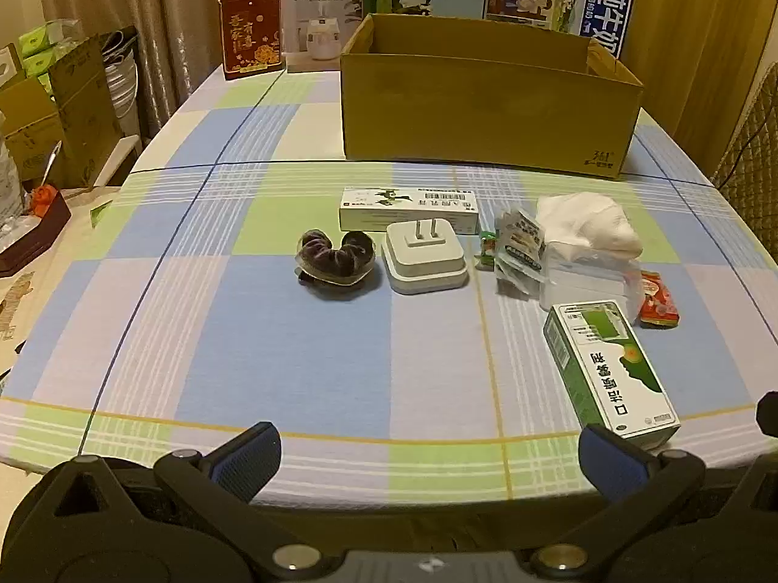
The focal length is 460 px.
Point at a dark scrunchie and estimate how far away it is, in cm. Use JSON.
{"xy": [345, 261], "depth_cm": 33.3}
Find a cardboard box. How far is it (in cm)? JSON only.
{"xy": [427, 88], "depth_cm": 43.1}
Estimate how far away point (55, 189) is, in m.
0.801
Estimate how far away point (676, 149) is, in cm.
60.1
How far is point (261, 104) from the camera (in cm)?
59.6
